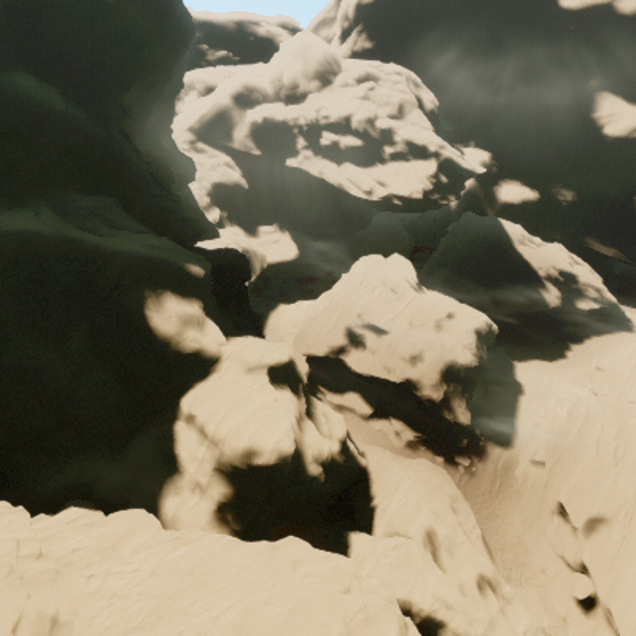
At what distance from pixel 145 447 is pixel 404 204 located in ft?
133

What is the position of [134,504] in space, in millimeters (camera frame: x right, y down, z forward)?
(-8017, 8055, 22128)

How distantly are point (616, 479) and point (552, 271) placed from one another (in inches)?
1238

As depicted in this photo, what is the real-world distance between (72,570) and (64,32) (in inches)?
1308

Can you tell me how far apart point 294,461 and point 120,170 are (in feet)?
82.6

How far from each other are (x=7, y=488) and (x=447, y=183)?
49.4 meters

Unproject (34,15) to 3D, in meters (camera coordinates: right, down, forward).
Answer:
(-19.33, -20.63, 32.83)

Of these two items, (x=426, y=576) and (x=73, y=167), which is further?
(x=73, y=167)

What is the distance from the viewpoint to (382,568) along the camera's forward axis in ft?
72.5

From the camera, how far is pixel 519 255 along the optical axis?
198 feet

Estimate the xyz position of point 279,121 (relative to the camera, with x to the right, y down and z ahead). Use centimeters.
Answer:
(-515, -2555, 6460)

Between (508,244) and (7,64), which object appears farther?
(508,244)

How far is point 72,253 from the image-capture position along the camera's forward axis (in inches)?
1065

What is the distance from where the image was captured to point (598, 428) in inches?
1465

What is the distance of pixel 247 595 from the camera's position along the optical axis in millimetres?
16729

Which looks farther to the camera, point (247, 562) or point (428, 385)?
point (428, 385)

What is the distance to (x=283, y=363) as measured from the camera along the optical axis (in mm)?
27580

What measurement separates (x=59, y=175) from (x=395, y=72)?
47348 millimetres

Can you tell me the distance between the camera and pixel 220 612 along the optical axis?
626 inches

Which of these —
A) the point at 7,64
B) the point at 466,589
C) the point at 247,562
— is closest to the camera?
the point at 247,562

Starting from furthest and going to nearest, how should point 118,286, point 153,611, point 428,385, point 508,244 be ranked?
point 508,244, point 428,385, point 118,286, point 153,611

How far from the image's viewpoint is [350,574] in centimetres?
1979

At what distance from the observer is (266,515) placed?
1012 inches
